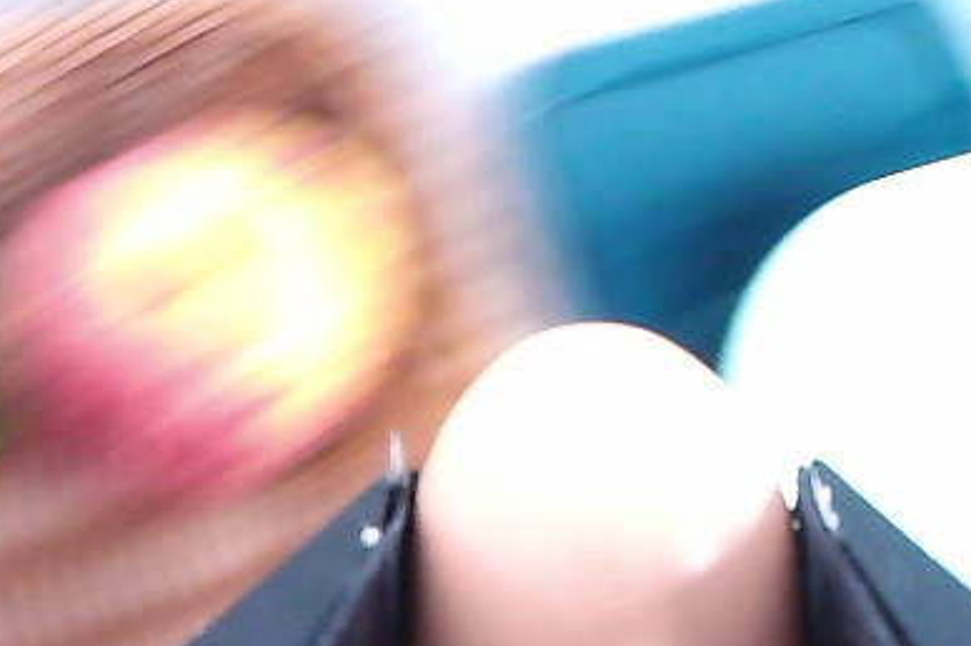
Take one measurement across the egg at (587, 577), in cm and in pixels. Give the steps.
Physical span ≈ 3.8 cm
Edges: (416, 577), (797, 577)
Span in the image = 797 − 416 = 381 px
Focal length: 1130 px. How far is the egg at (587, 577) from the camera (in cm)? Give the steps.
Distance = focal length × physical span ÷ span in the image = 1130 × 3.8 ÷ 381 = 11.3 cm
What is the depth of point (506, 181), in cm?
32.8
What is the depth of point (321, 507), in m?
0.277
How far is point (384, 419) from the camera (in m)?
0.261
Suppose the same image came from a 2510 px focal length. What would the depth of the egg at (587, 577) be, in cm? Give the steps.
Distance = focal length × physical span ÷ span in the image = 2510 × 3.8 ÷ 381 = 25.0 cm
